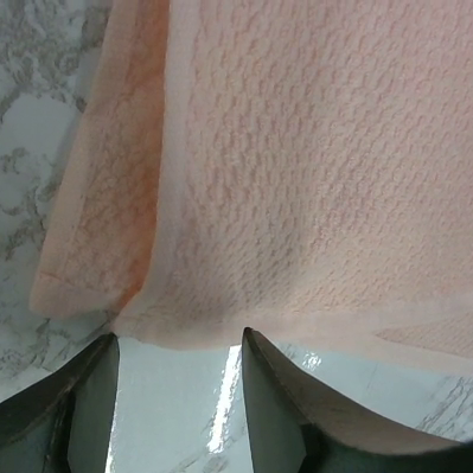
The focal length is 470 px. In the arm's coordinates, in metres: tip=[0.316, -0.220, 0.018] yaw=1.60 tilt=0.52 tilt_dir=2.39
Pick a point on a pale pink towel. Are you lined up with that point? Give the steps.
Pale pink towel: at (308, 172)
Going straight down, the gripper lands at: (168, 331)
Gap right in the picture: about 0.045 m
Gap up in the picture: about 0.050 m
Picture right, in the arm's axes = (cos(yaw), sin(yaw)) = (cos(1.60), sin(1.60)) = (-0.029, 1.000)
Picture up, in the arm's axes = (-sin(yaw), cos(yaw)) = (-1.000, -0.029)
Move = gap right * picture right + gap up * picture up = 0.045 * (-0.029, 1.000) + 0.050 * (-1.000, -0.029) = (-0.051, 0.044) m
Target = tip + move = (0.316, -0.220) + (-0.051, 0.044) = (0.265, -0.176) m
Length of the move = sqrt((-0.051)^2 + 0.044^2) = 0.067 m
Lined up (within 0.02 m)? 0.067 >= 0.02, so no
